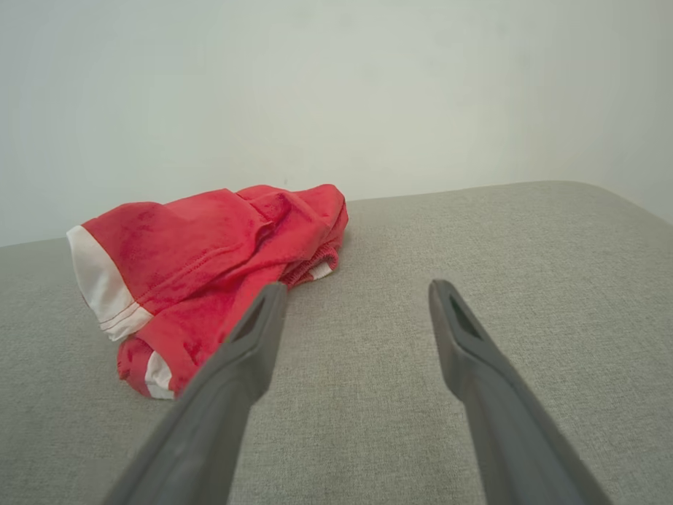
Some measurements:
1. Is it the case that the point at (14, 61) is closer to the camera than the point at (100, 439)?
no
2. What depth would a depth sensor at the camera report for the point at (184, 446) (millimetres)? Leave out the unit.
61
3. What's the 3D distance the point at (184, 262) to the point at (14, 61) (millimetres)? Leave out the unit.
650
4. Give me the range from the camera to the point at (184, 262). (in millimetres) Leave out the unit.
271
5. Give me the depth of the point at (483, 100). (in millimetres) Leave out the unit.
614
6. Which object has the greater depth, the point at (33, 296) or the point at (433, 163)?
point at (433, 163)
